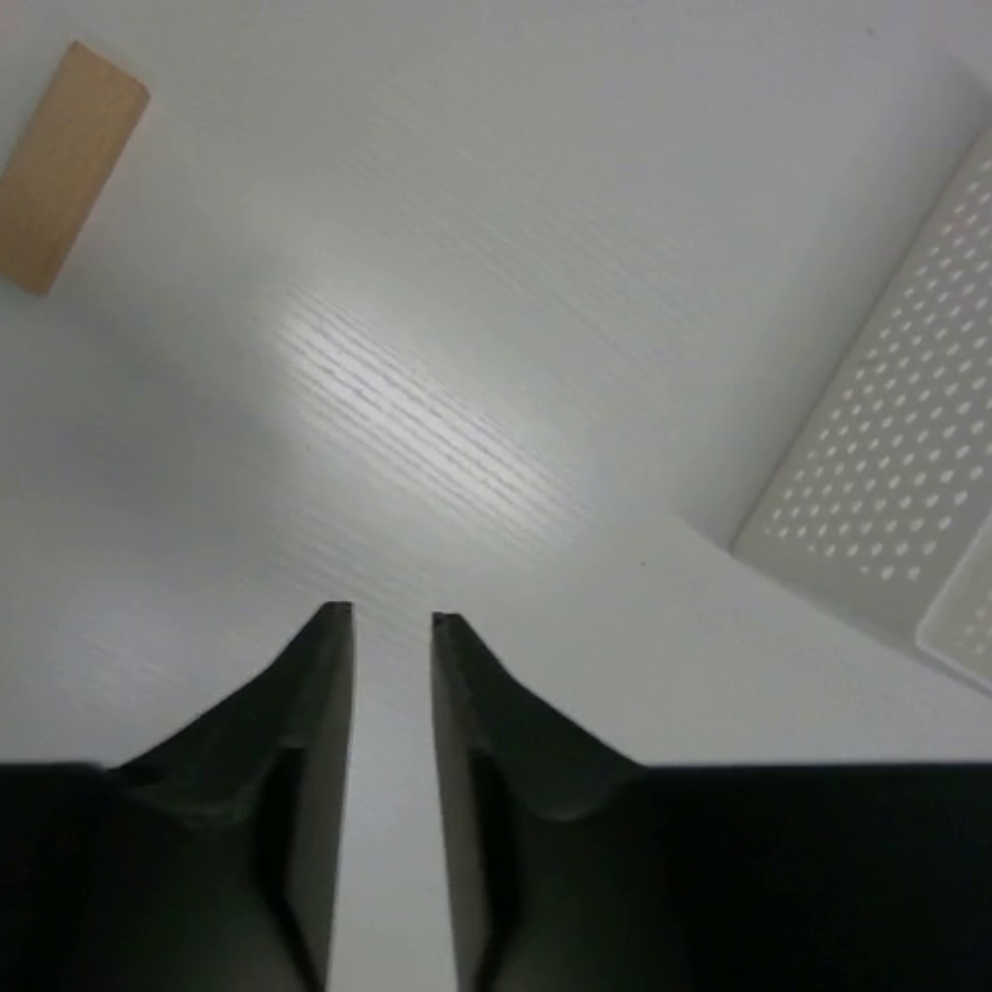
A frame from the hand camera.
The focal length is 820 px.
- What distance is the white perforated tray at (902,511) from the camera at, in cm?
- It's about 27.2 centimeters away.
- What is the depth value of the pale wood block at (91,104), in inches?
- That's 9.7 inches.
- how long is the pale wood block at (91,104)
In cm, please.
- 7.2 centimeters.
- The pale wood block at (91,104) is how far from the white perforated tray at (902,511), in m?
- My estimate is 0.293 meters.
